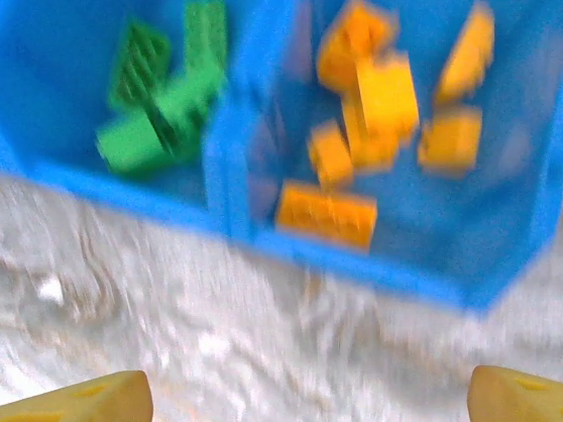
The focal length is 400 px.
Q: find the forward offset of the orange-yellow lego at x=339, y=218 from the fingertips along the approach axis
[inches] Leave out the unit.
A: 6.9
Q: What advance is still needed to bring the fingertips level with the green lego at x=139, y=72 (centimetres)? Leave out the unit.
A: 24.4
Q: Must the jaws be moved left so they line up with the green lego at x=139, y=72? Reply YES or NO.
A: YES.
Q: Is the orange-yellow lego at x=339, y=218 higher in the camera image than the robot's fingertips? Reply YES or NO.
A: YES.
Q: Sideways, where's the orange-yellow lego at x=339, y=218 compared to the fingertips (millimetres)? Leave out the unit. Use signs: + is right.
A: 22
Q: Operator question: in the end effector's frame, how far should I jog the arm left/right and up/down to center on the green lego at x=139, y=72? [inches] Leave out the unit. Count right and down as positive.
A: [-4.8, -2.4]
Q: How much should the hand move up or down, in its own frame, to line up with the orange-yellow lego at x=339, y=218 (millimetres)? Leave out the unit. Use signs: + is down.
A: 29
